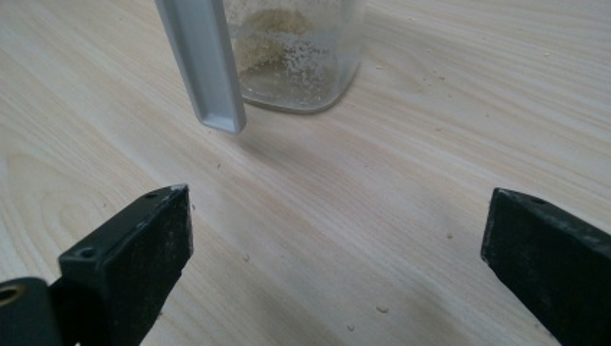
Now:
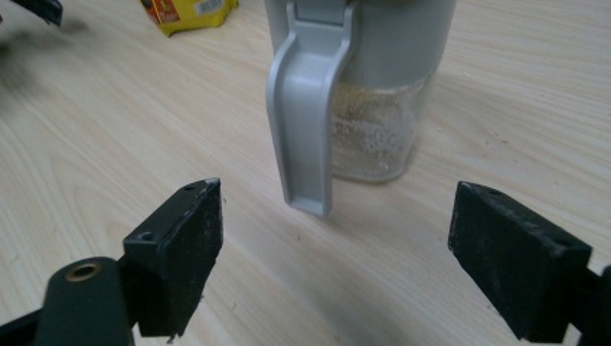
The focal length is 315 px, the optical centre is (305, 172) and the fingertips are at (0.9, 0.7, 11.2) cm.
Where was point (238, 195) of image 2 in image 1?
[160, 126]
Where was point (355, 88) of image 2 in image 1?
out of view
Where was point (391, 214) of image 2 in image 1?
[318, 143]
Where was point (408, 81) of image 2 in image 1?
out of view
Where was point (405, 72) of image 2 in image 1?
out of view
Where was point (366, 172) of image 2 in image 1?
[293, 100]
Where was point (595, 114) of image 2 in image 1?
[531, 55]
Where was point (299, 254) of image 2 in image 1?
[216, 180]
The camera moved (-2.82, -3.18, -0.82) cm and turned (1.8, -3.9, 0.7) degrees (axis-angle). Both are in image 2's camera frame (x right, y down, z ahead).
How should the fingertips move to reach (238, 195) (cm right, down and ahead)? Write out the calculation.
In image 1: (160, 126)
Lens distortion: small
Corrected for the turn = (160, 126) rotated by (-1.8, 3.9, -0.7) degrees = (185, 139)
Shift in y = 139 - 195 = -56 px
Pixels from centre = 139 - 172 = -33 px
Depth = (focal length · move down - pixels from centre · move ahead) / shift = (315 · (-3.18) - (-33) · (-0.82)) / (-56) = (-1001.7 - 27.06) / (-56) = -1028.76 / (-56) = 18.4 cm
Right of the camera = (x - centre x) · depth / focal length = (238 - 305) · 18.4 / 315 = -3.9 cm
Down from the camera = (y - centre y) · depth / focal length = (195 - 172) · 18.4 / 315 = 1.3 cm
Offset = (right, down, depth) - fingertips = (-3.9, 1.3, 18.4) - (0.9, 0.7, 11.2) = (-4.8, 0.6, 7.2) cm
Would the fingertips close on that exact spot? no
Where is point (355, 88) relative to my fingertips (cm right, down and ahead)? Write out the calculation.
In image 1: out of view, so can't triangulate
Estimated depth ≈ 12.8 cm
Right of the camera = (x - centre x) · depth / focal length = (355 - 305) · 12.8 / 315 = 2.0 cm
Down from the camera = (y - centre y) · depth / focal length = (88 - 172) · 12.8 / 315 = -3.4 cm
Offset = (right, down, depth) - fingertips = (2.0, -3.4, 12.8) - (0.9, 0.7, 11.2) = (1.1, -4.1, 1.6) cm
Would the fingertips close on that exact spot? no
